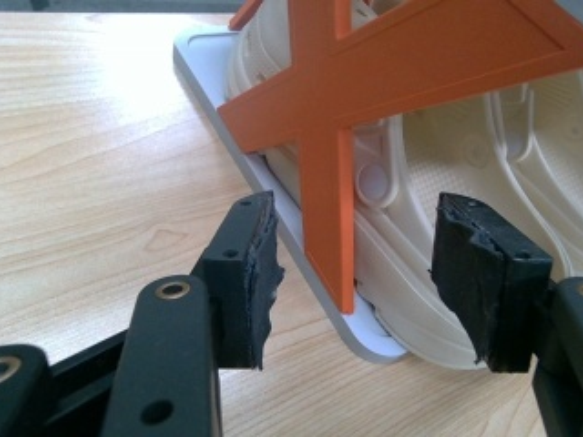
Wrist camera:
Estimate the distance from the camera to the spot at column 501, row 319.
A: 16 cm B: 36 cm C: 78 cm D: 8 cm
D
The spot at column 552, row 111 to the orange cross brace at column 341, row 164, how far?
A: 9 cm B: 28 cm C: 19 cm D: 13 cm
C
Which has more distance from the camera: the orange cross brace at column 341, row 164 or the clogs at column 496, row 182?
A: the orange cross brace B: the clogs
B
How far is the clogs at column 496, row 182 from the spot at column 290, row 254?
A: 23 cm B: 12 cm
B
